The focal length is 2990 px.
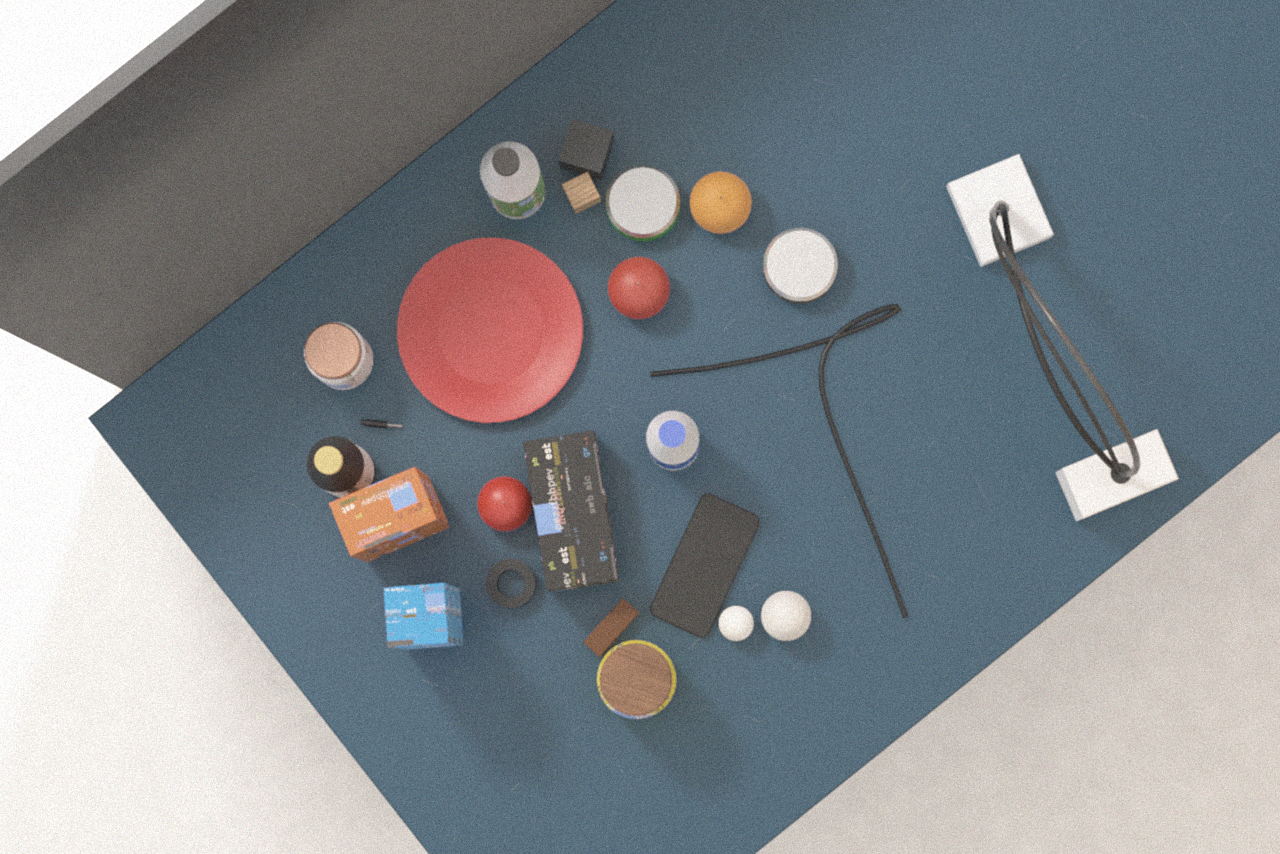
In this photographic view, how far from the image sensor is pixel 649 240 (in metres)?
3.46

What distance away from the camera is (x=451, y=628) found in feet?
10.77

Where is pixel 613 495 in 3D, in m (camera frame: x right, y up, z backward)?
(-0.030, -0.079, -3.442)

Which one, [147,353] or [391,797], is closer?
[391,797]

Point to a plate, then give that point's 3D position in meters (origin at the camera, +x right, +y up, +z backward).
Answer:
[489,330], at (-0.174, 0.111, -3.458)

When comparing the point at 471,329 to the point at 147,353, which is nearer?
the point at 471,329

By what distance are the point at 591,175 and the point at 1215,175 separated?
721mm

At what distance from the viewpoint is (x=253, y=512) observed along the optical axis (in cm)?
345.0

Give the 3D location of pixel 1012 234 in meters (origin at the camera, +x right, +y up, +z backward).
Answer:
(0.427, 0.220, -3.428)

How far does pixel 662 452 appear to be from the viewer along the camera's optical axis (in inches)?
130.59

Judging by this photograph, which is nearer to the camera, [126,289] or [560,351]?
[560,351]

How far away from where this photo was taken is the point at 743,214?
3417 millimetres

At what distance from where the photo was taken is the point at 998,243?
3238mm

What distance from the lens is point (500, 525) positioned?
133.72 inches

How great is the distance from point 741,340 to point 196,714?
1.12 m

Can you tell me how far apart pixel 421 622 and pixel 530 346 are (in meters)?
0.39

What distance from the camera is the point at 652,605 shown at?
11.229ft

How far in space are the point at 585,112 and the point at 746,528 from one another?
1.703ft
